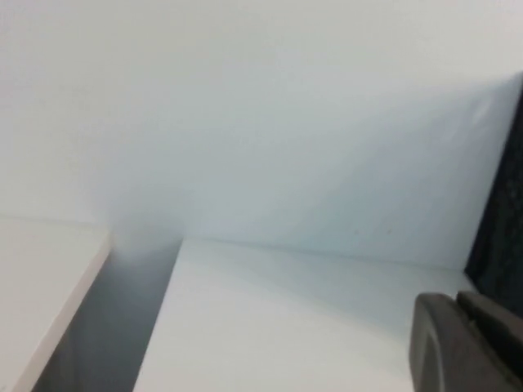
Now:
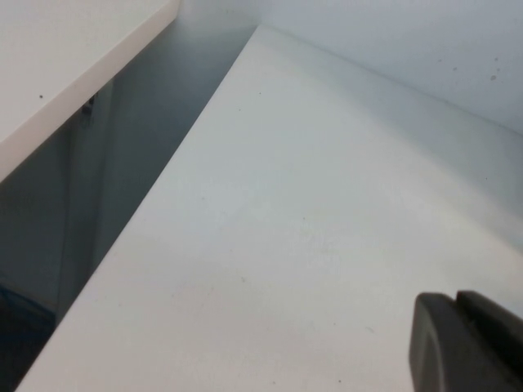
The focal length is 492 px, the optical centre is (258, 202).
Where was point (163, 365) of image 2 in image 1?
out of view
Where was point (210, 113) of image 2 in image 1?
[151, 357]
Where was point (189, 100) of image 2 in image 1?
[140, 313]
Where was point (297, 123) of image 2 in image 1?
[233, 335]
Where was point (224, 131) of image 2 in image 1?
[167, 373]
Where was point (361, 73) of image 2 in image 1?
[281, 254]
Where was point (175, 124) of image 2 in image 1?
[132, 337]
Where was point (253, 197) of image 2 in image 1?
out of view
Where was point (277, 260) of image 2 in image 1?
out of view
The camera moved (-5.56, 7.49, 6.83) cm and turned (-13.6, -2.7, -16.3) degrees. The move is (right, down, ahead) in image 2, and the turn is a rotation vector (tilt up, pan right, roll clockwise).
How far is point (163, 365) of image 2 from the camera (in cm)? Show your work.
Match in image 1: out of view, so can't triangulate
Depth by eye ≈ 23.2 cm
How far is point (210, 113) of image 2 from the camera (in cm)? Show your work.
Match in image 1: (151, 357)
Lens distortion: small
Without the rotation = (151, 357) rotated by (13.6, 2.7, 16.3) degrees = (157, 205)
Shift in y = 205 - 113 = 92 px
Pixels from centre = 205 - 202 = 3 px
Depth = (focal length · move down - pixels from centre · move ahead) / shift = (492 · 7.49 - 3 · 6.83) / 92 = (3685.08 - 20.49) / 92 = 3664.59 / 92 = 39.8 cm
